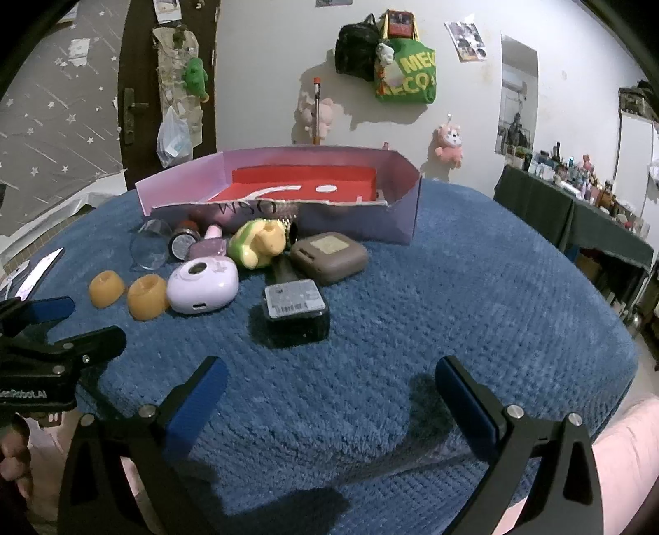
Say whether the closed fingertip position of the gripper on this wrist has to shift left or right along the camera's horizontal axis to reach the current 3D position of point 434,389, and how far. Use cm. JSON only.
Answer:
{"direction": "right", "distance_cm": 5.0}

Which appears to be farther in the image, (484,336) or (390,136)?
(390,136)

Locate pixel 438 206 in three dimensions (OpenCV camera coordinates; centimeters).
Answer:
(16.0, -11.8, 33.8)

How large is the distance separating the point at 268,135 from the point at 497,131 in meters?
1.40

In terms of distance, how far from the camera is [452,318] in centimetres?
14.8

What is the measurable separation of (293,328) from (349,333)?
3.3 cm

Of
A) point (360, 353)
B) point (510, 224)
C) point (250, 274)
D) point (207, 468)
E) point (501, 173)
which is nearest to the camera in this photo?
point (207, 468)

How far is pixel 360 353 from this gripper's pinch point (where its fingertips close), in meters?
0.01

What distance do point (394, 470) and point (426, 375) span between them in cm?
5.2

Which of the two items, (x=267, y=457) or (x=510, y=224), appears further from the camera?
(x=510, y=224)

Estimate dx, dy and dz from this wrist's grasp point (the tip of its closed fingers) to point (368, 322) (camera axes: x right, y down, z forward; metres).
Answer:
(0.021, -0.015, 0.018)

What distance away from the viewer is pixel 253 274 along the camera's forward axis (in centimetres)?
18.6

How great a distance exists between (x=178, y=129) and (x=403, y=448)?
4.297 feet

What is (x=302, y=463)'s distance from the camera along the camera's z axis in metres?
0.08

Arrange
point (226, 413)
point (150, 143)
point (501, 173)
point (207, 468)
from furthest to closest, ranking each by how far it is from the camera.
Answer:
point (501, 173), point (150, 143), point (226, 413), point (207, 468)

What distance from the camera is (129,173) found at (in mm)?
704

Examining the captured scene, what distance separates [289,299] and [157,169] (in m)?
1.22

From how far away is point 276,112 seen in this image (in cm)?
120.7

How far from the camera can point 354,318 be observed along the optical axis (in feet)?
0.49

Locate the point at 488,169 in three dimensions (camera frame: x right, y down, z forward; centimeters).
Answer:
(97.7, -72.3, 121.7)

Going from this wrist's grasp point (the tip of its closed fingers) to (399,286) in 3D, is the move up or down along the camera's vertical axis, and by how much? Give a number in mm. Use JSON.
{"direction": "up", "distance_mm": 36}

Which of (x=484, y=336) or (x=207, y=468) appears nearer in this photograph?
(x=207, y=468)

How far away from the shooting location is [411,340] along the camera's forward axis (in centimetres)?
13.6

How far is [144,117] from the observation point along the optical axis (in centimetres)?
68.8

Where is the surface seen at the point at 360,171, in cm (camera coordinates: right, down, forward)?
(4.9, -18.9, 38.6)

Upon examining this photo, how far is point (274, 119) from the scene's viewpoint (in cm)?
123.5

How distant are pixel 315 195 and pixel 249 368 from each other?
29.2 cm
